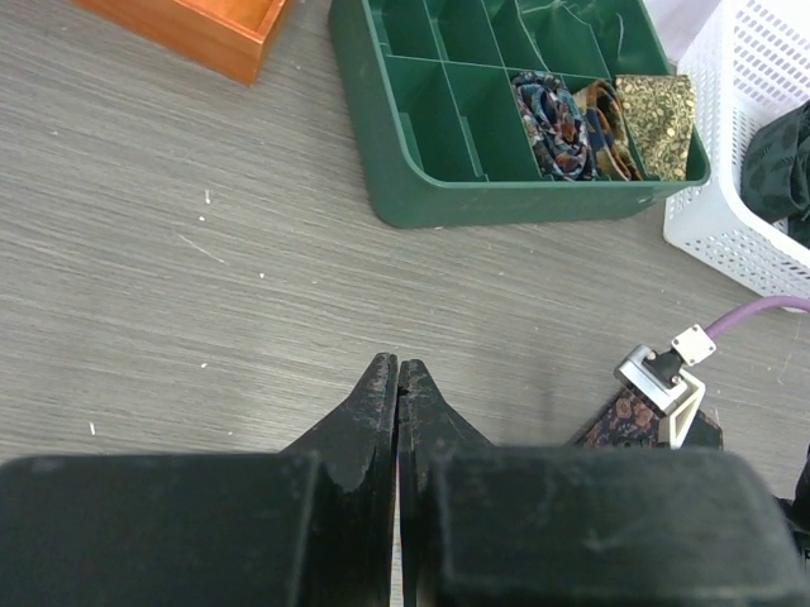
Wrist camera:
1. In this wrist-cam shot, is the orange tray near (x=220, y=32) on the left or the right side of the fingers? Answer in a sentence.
To reach the orange tray near (x=220, y=32), the hand has to go left.
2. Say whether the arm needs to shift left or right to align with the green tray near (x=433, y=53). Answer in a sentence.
Relative to the end effector, the green tray near (x=433, y=53) falls on the right.
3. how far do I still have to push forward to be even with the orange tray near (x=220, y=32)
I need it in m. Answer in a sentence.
The along-axis distance from the fingertips to the orange tray near (x=220, y=32) works out to 0.31 meters.
